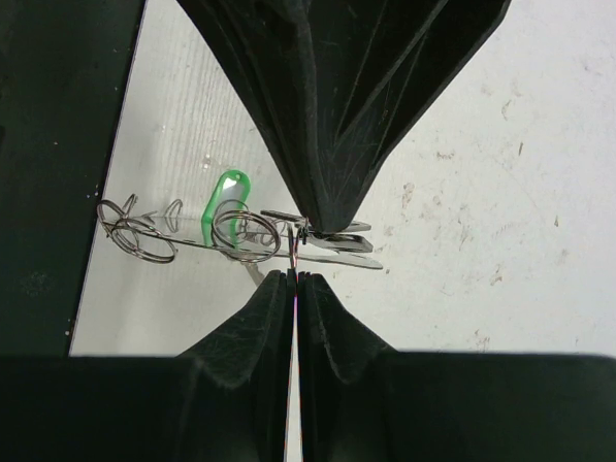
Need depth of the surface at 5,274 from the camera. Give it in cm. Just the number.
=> 25.2
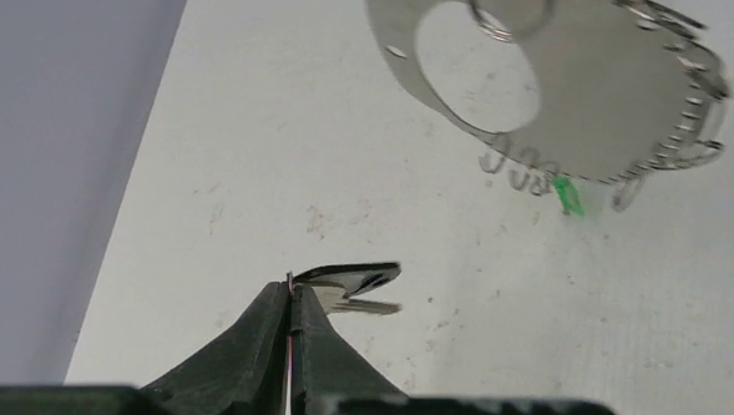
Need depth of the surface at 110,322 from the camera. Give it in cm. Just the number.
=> 61.7
